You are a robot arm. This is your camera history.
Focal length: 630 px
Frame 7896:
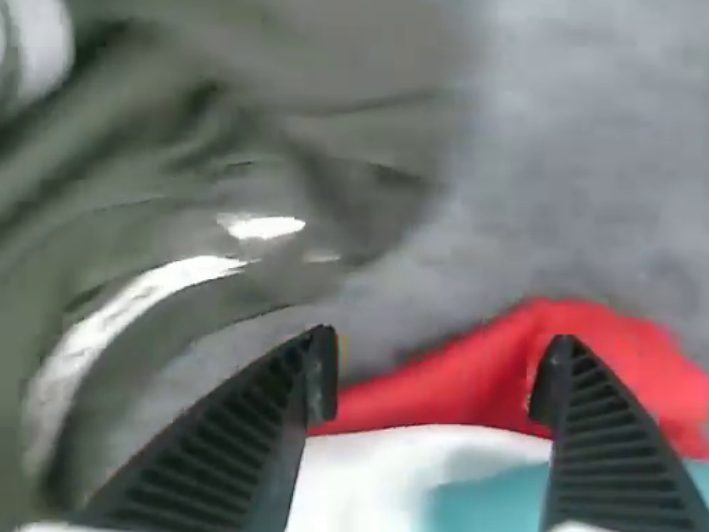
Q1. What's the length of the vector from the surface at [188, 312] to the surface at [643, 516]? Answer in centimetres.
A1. 13.5 cm

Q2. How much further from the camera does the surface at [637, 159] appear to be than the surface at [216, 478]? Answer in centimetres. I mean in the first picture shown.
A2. 8.4 cm

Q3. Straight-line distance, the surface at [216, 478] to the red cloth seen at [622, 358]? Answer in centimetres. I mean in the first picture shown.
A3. 13.0 cm

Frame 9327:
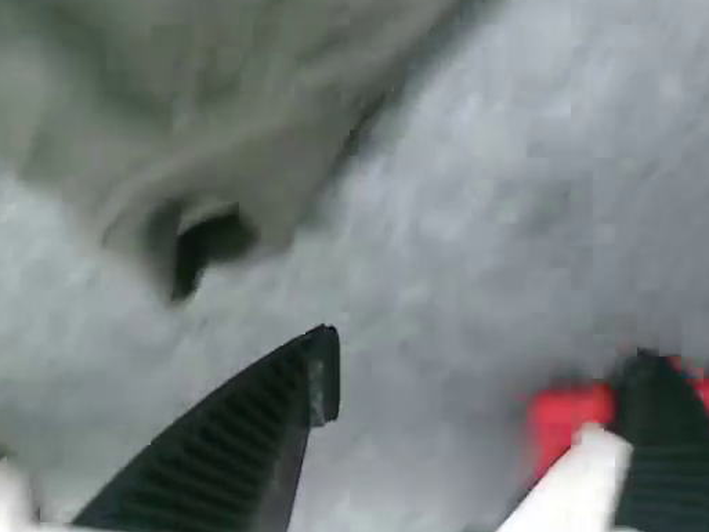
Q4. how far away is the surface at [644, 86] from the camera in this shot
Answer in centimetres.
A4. 15.5 cm

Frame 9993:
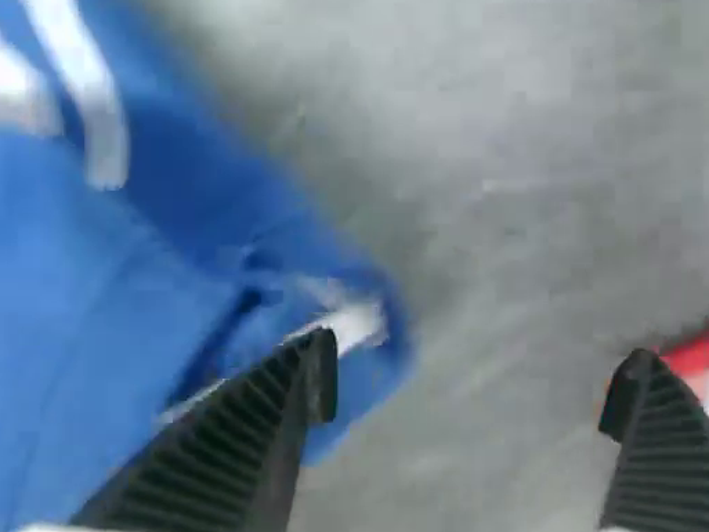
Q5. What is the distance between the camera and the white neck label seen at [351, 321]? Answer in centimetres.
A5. 20.9 cm

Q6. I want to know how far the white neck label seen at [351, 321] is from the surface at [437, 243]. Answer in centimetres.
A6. 3.8 cm

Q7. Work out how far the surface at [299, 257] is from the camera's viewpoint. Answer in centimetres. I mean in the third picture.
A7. 20.3 cm

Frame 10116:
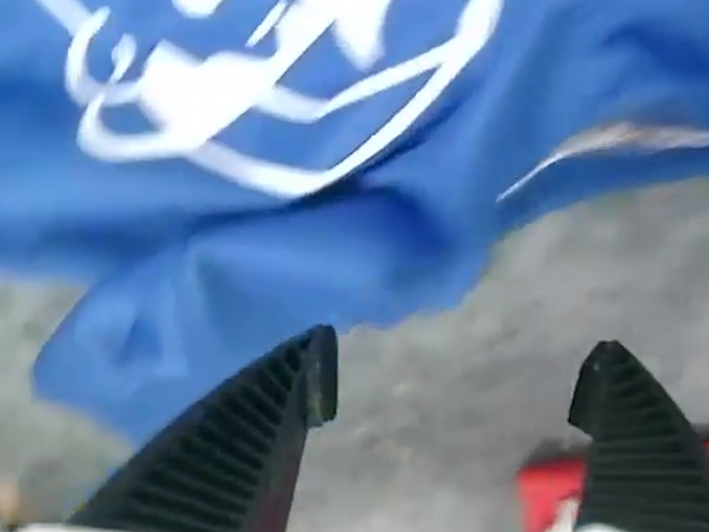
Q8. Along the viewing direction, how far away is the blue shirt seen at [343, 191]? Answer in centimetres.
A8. 18.6 cm

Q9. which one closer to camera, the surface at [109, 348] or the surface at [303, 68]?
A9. the surface at [303, 68]

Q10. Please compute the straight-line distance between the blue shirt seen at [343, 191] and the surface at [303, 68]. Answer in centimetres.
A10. 3.7 cm

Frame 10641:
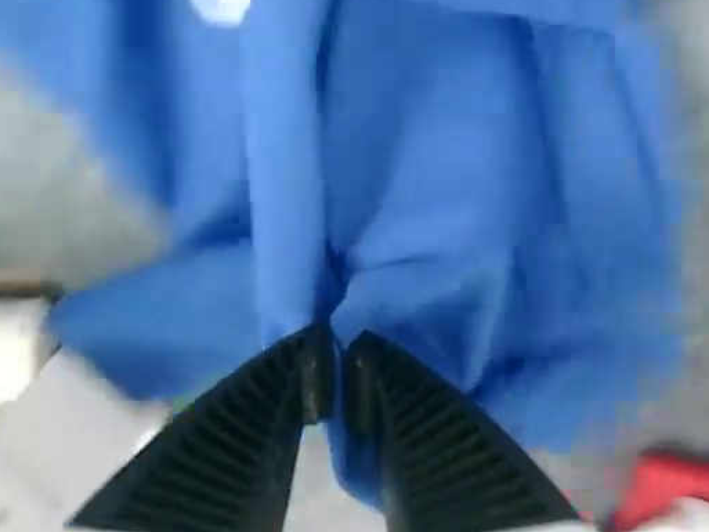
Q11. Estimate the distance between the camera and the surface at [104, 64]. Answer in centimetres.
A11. 17.6 cm

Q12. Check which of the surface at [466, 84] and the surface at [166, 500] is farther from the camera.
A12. the surface at [466, 84]

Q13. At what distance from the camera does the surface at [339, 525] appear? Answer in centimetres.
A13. 28.9 cm

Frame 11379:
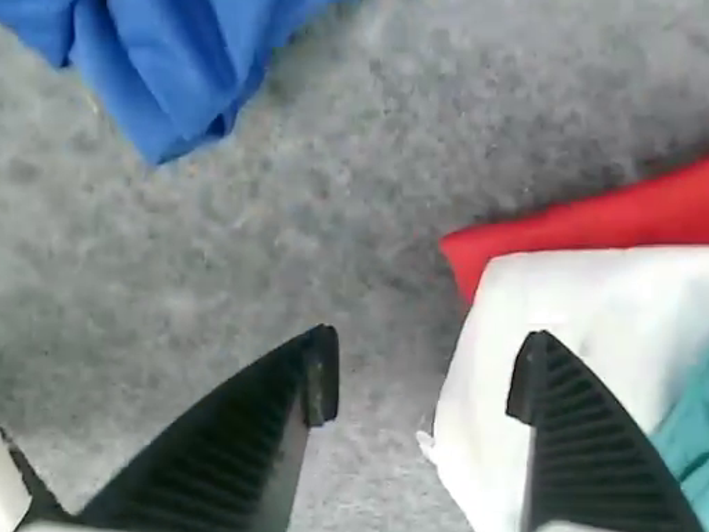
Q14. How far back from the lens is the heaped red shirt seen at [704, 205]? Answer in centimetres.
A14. 15.1 cm

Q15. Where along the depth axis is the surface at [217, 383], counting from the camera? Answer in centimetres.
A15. 21.7 cm

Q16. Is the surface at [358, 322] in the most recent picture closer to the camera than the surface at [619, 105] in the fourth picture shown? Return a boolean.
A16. false

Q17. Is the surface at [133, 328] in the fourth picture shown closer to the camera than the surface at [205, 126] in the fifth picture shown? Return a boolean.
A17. false

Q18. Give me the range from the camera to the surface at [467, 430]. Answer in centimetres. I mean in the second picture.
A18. 21.3 cm

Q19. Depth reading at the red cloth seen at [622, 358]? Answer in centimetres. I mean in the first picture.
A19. 17.9 cm

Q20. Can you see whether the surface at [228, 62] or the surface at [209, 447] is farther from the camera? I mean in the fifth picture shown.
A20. the surface at [228, 62]

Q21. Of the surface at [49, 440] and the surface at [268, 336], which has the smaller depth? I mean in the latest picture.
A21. the surface at [268, 336]

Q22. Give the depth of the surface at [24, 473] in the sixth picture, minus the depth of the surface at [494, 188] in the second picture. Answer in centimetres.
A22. 8.0 cm

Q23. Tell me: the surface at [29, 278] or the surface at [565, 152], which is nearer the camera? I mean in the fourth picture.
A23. the surface at [565, 152]

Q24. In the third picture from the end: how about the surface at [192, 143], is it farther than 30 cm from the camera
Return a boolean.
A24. false

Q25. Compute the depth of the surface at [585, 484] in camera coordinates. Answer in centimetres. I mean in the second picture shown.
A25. 17.8 cm

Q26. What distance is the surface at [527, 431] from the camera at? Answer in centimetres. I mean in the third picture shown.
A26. 22.7 cm

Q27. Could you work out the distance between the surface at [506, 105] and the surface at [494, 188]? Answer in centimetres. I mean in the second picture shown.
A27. 2.3 cm

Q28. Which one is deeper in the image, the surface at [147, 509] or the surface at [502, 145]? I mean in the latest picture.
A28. the surface at [502, 145]

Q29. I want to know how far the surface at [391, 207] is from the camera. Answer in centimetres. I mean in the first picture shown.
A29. 17.6 cm

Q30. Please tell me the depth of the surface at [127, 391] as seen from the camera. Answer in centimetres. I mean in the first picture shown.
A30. 19.4 cm

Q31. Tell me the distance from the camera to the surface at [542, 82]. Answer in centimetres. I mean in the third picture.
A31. 19.6 cm

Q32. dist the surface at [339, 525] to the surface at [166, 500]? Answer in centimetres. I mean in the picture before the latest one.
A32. 22.2 cm

